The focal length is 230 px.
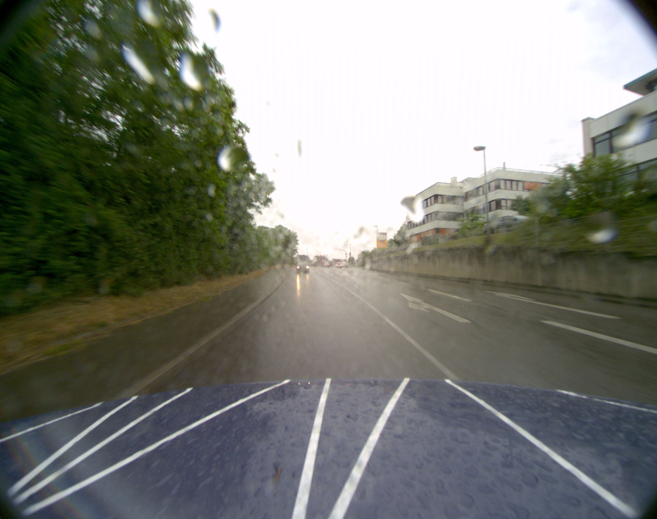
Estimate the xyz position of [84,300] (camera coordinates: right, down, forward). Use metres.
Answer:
(-5.73, 0.97, 5.45)

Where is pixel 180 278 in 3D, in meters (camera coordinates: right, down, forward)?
(-5.57, 0.73, 8.76)

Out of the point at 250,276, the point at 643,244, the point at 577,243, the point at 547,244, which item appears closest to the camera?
the point at 643,244

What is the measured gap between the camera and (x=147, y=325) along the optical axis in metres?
5.81

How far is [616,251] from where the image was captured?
7.54 metres

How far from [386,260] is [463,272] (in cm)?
1866

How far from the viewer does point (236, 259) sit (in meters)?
15.8

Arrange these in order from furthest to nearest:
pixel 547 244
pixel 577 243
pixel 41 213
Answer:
pixel 547 244, pixel 577 243, pixel 41 213

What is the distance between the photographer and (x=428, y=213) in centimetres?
4564

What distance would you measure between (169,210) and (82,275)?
3287mm

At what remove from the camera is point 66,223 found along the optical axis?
4.55 m

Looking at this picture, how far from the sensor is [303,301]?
9.55m

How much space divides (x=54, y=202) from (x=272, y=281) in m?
13.3

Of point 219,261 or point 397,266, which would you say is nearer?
point 219,261

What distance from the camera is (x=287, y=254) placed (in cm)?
6344

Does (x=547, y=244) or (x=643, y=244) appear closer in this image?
(x=643, y=244)

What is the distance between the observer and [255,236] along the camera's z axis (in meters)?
25.5

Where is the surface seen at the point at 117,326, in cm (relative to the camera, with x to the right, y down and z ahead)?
(-481, 154, 528)

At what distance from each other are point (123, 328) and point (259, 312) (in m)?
3.39

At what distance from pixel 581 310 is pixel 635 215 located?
4.34m

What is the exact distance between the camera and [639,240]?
7506 mm

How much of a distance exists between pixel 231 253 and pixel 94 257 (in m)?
9.89

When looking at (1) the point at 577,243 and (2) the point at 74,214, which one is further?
(1) the point at 577,243
